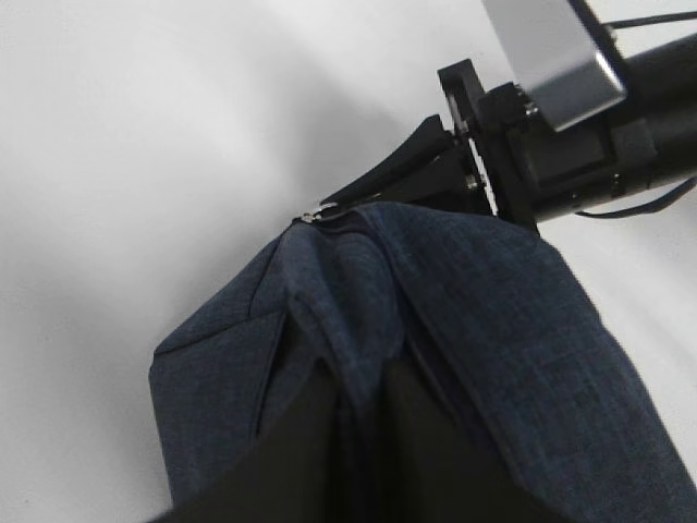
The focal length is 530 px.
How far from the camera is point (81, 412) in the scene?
0.289m

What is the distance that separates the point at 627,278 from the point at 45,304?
375mm

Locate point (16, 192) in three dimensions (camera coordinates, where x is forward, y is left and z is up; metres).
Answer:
(0.320, 0.197, 0.030)

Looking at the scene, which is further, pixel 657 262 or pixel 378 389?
pixel 657 262

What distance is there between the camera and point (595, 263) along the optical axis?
14.96 inches

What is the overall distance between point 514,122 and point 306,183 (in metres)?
0.174

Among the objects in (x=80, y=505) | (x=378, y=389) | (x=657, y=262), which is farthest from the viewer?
(x=657, y=262)

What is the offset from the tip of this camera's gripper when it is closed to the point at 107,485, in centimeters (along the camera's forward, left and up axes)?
(15.7, 12.6, -9.2)

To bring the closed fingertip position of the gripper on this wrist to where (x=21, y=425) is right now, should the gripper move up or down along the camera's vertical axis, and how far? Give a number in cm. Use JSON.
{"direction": "down", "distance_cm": 6.4}

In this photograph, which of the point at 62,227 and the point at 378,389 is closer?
the point at 378,389

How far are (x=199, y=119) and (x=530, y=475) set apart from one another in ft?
1.007

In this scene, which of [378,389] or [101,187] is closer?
[378,389]

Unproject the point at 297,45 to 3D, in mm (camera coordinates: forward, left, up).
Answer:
(383, 36, 141)

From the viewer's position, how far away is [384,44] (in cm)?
39.7

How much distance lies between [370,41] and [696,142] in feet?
0.834

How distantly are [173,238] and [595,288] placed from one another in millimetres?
283

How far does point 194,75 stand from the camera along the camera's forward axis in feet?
1.189

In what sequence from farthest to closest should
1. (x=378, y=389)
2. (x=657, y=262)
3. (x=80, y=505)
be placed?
(x=657, y=262) → (x=80, y=505) → (x=378, y=389)

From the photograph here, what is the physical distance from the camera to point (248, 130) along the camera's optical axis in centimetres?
36.0

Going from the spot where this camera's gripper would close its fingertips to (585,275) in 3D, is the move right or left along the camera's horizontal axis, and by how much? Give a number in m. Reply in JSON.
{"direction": "right", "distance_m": 0.163}

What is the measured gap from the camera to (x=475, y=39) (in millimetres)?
422

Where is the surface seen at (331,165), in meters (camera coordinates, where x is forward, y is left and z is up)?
(0.362, 0.012, 0.053)

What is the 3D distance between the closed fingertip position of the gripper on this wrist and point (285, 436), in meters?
0.039

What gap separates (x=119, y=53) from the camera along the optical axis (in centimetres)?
35.6

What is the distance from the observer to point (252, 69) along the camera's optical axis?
371mm

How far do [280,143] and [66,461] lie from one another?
22.2cm

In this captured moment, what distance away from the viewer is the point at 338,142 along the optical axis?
0.369 m
